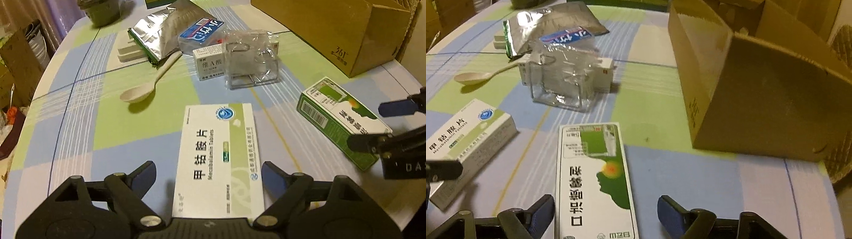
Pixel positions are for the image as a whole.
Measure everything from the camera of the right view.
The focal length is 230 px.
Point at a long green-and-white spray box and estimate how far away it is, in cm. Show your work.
Pixel: (595, 186)
Edges: (556, 194), (631, 188)
Apparent size = sqrt((631 - 556)**2 + (194 - 188)**2) = 75 px
Physical size ~ 4.9 cm
Depth = focal length * physical size / apparent size = 230 * 4.9 / 75 = 15.0 cm
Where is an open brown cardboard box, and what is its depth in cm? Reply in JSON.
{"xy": [757, 79], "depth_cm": 15.5}
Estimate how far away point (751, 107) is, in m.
0.177
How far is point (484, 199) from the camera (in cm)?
18.9
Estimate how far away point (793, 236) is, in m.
0.159
